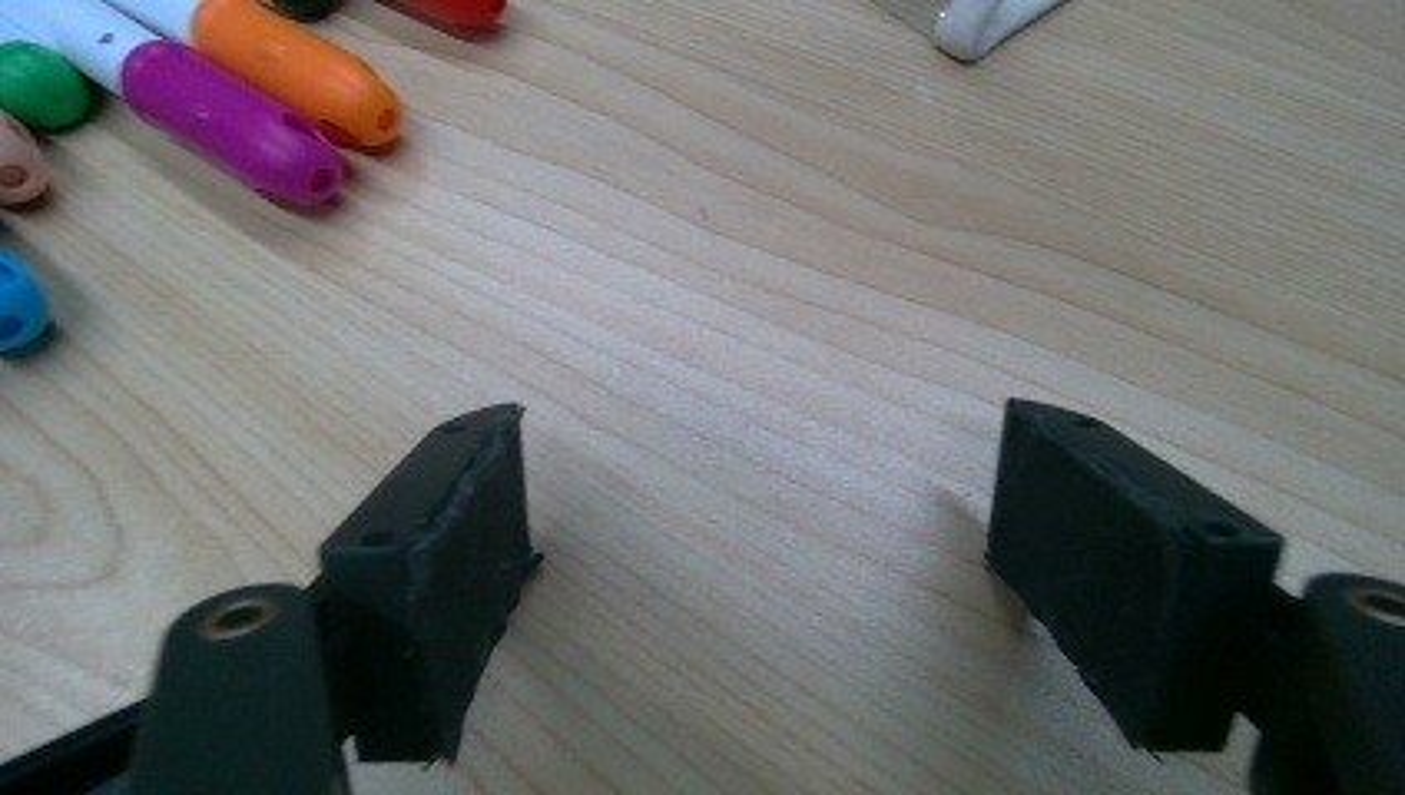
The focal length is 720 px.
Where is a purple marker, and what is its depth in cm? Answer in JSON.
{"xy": [193, 101], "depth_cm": 13.2}
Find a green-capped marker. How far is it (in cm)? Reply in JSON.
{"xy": [44, 101], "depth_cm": 14.0}
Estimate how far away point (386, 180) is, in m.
0.142
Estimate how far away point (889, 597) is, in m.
0.102
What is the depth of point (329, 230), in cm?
13.5
